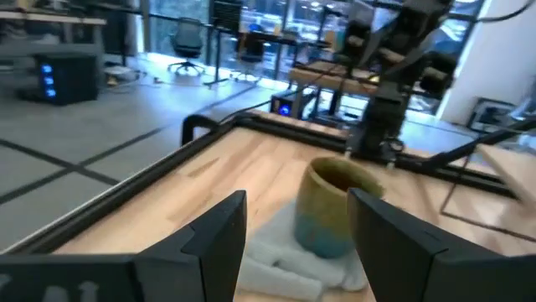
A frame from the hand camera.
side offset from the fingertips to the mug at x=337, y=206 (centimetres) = 6 right
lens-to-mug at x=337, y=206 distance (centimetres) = 30
